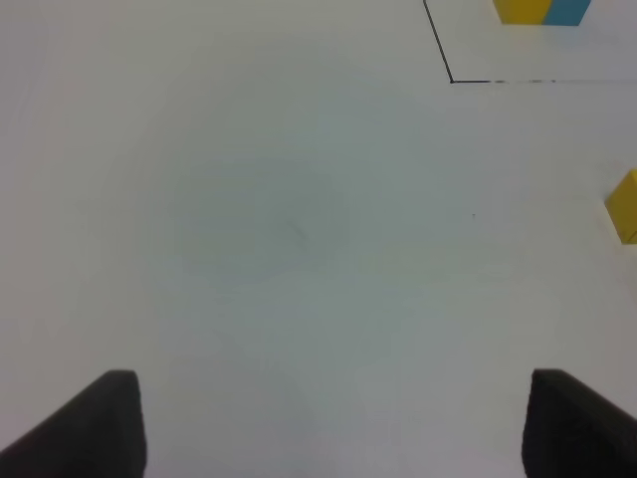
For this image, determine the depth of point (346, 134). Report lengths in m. 0.478 m or so.
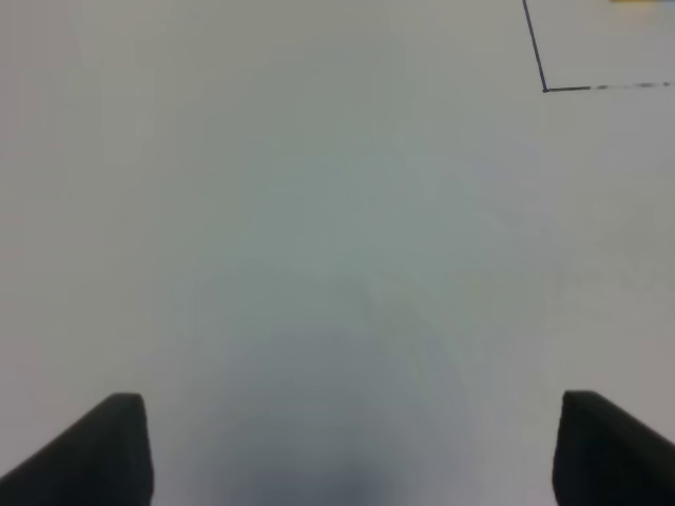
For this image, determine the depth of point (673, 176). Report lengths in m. 0.449 m or so.
